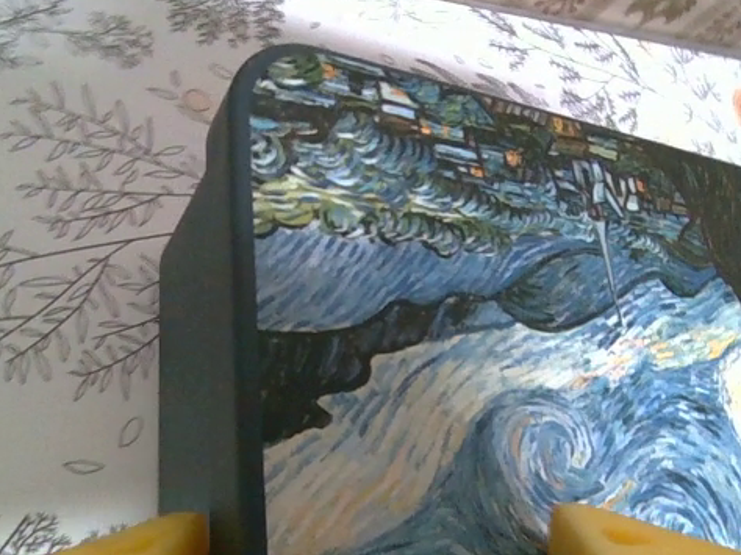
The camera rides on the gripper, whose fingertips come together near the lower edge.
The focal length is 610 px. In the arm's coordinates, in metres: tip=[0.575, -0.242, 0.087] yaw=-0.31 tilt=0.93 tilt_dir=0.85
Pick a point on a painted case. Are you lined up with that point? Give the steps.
Painted case: pixel (458, 313)
Going straight down, the gripper lands at: (376, 538)
Error right in the image ≈ 0.008 m
Error up in the image ≈ 0.034 m
Image right, in the arm's axes = (cos(yaw), sin(yaw)) = (cos(-0.31), sin(-0.31)) = (0.952, -0.305)
Image up, in the arm's axes = (-sin(yaw), cos(yaw)) = (0.305, 0.952)
Move = error right × image right + error up × image up = 0.008 × (0.952, -0.305) + 0.034 × (0.305, 0.952) = (0.018, 0.030) m
Goal = tip + move = (0.575, -0.242) + (0.018, 0.030) = (0.593, -0.212) m
Length of the move = √(0.018² + 0.030²) = 0.035 m
Lined up (within 0.02 m)? 0.035 ≥ 0.02, so no
